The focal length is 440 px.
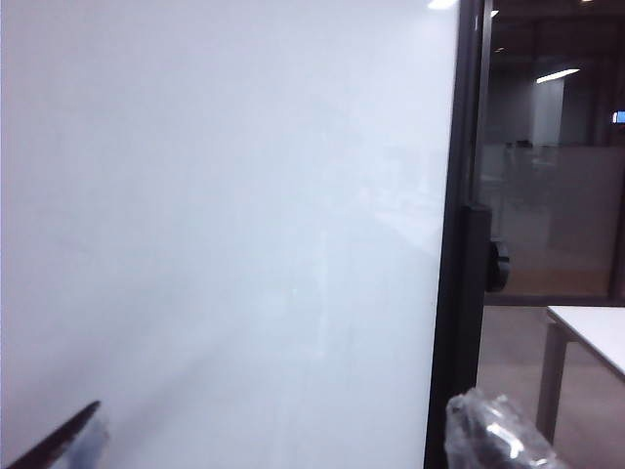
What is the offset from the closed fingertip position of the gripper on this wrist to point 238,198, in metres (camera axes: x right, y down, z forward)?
(-0.060, -0.067, 0.291)

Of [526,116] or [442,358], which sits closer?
[442,358]

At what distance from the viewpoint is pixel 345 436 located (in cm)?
43.0

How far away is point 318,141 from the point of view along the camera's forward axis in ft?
1.251

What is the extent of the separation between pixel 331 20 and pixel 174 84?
0.140 metres

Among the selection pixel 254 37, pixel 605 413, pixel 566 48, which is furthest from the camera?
pixel 566 48

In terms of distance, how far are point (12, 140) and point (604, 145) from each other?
341.3cm

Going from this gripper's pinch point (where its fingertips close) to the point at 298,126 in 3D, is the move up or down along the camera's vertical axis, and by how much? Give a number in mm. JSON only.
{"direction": "up", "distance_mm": 128}

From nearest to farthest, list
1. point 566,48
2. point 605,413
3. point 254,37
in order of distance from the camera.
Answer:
point 254,37
point 605,413
point 566,48

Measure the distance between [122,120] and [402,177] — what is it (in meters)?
0.243

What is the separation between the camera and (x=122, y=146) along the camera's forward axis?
379mm

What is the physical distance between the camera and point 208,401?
42.0 centimetres

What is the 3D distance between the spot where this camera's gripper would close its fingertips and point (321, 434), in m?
0.369

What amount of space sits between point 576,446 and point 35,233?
201.6 centimetres

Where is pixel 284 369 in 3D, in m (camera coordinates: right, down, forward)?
(-0.031, 0.128, 0.416)

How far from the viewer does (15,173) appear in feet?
1.249

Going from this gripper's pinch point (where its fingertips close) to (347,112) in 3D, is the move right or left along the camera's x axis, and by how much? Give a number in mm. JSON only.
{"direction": "right", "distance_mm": 34}

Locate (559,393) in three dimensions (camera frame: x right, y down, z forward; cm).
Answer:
(65.2, 43.4, 120.8)

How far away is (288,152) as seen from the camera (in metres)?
0.382

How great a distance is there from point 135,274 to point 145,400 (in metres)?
0.122

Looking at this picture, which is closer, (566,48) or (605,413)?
(605,413)

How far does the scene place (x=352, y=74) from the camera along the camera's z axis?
1.221 feet

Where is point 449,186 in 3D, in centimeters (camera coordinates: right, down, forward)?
(11.5, -4.1, 38.8)

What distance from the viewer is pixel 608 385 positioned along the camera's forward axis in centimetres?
215.0

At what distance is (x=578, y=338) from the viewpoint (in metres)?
1.062

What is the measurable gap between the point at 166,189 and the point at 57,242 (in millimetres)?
108

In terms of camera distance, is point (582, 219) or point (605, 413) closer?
point (605, 413)
